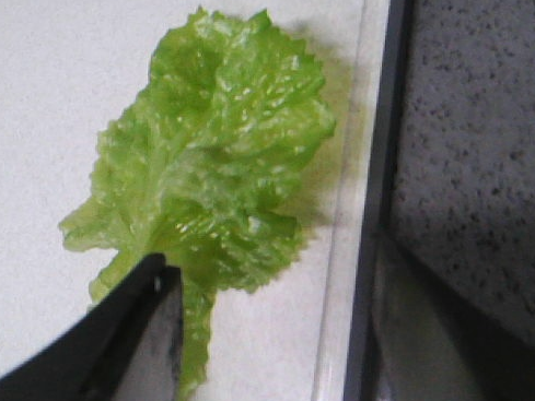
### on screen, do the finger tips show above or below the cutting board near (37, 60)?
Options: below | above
below

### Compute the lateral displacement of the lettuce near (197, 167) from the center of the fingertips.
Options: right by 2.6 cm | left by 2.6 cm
left by 2.6 cm

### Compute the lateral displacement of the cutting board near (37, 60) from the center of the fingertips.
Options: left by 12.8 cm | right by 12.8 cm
left by 12.8 cm

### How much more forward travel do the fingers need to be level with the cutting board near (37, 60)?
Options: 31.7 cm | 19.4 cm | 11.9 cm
19.4 cm

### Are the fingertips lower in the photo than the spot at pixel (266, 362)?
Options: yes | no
no

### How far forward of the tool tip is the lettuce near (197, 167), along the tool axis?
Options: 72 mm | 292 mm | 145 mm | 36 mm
72 mm

